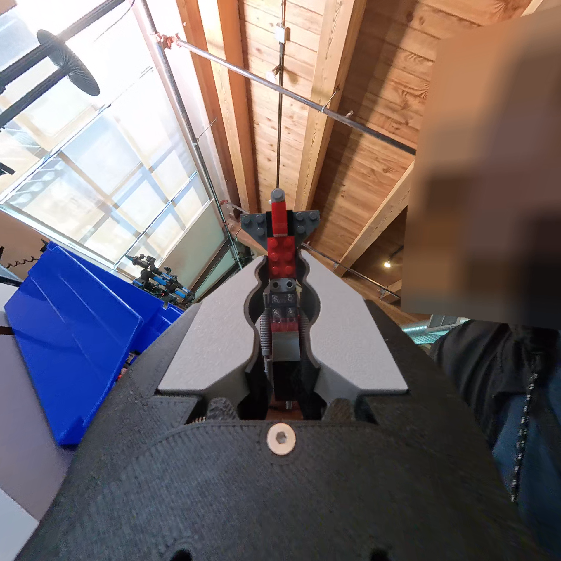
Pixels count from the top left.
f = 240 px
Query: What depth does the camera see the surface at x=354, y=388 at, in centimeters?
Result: Roughly 6.4cm
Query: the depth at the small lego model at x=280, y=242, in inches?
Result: Roughly 5.3in
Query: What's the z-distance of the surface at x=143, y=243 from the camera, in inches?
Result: Roughly 147.2in
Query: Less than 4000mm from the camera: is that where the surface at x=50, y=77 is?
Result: Yes
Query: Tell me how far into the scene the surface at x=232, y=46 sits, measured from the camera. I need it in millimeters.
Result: Roughly 2421mm
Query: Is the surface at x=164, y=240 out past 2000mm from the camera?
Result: Yes
